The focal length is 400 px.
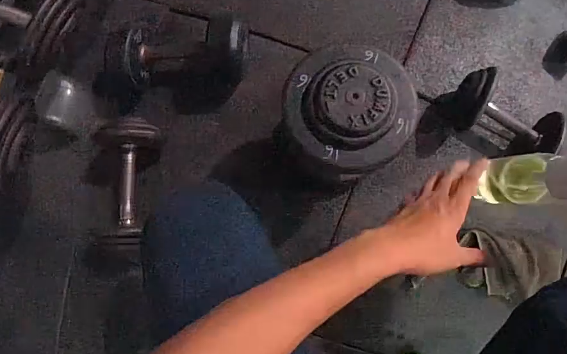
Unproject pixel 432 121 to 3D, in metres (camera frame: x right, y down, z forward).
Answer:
(0.286, -0.116, 0.735)

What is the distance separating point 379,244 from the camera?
0.357 metres

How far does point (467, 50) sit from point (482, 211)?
0.353 meters

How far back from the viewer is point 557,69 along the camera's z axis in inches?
28.48

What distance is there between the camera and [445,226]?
38.0 cm

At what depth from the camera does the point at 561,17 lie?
2.456 feet

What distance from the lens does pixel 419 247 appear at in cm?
36.3

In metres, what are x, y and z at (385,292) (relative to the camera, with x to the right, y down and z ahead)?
(0.196, 0.224, 0.726)

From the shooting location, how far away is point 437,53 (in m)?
0.735

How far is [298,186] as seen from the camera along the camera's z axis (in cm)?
69.0

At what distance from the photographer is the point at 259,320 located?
329 millimetres

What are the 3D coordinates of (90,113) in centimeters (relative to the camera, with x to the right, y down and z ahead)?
(-38.0, -13.4, 70.2)

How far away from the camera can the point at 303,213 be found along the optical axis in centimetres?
69.6
